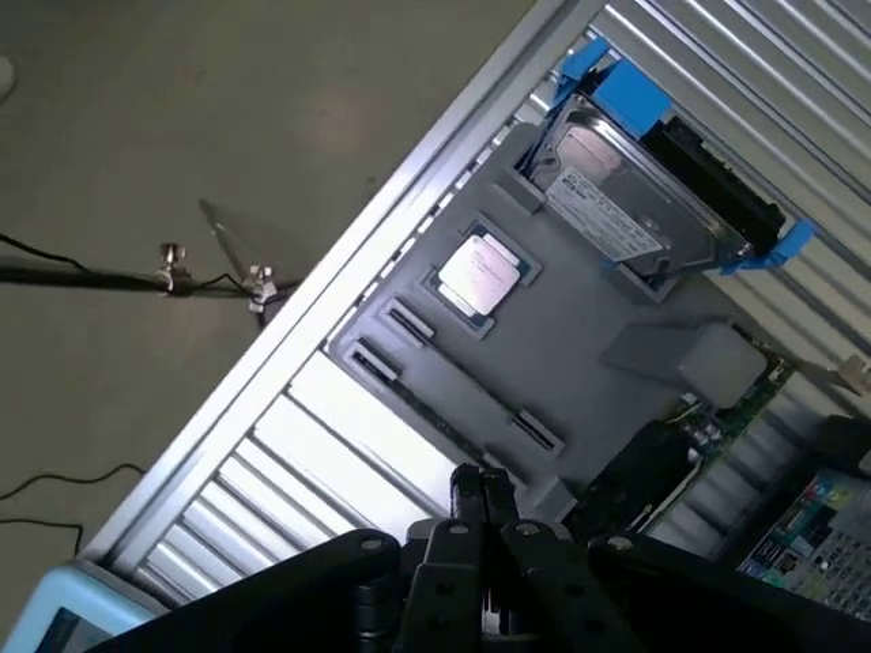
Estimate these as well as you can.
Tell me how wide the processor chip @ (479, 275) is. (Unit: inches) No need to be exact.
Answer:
Around 2 inches, I'd say.
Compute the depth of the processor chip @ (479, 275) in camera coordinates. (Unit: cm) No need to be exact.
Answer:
Looks like 35 centimeters.
